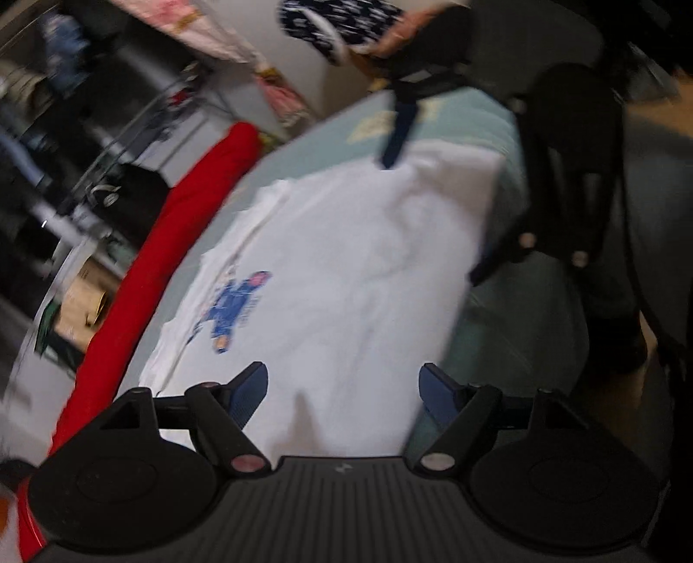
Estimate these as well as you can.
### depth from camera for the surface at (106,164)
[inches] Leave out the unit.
69.9

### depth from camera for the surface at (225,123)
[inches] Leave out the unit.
90.7

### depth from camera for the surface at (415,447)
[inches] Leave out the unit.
5.3

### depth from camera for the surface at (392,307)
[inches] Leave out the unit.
7.4

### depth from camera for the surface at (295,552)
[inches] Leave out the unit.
1.4

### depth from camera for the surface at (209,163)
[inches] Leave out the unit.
34.5

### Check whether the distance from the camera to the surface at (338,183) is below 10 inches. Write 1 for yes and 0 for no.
0

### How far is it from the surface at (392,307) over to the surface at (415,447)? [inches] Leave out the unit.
3.3

